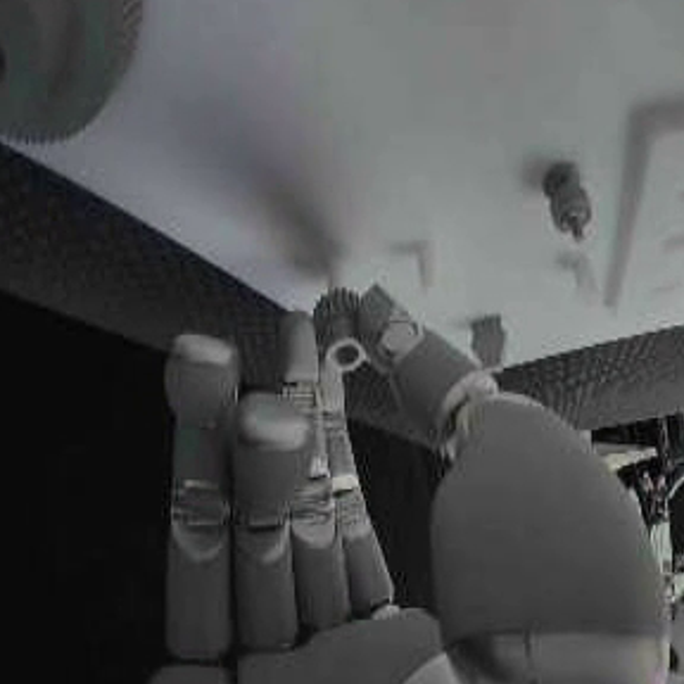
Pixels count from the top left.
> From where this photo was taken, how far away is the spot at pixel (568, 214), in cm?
Roughly 8.5 cm
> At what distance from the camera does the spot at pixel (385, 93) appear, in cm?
Roughly 8.0 cm
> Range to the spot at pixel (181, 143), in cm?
Roughly 9.0 cm
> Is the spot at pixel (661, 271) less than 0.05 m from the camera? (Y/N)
N
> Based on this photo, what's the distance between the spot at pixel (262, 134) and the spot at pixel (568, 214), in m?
Roughly 0.096 m
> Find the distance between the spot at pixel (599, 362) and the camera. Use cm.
Roughly 22.1 cm
